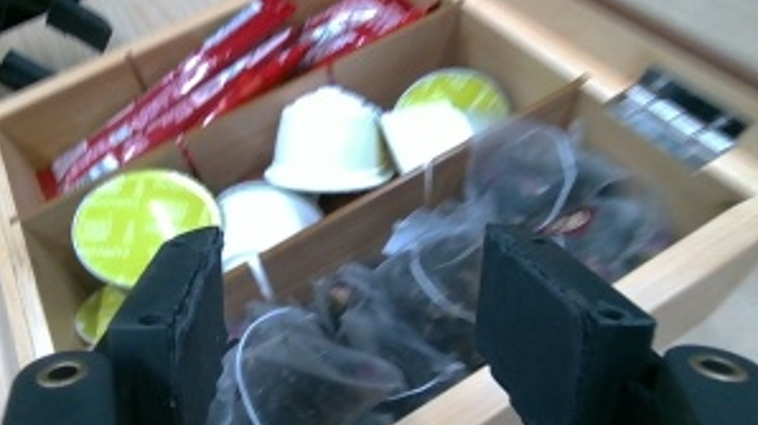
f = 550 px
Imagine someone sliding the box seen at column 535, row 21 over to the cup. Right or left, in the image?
left
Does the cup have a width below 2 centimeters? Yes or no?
no
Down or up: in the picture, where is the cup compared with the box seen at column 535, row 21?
down
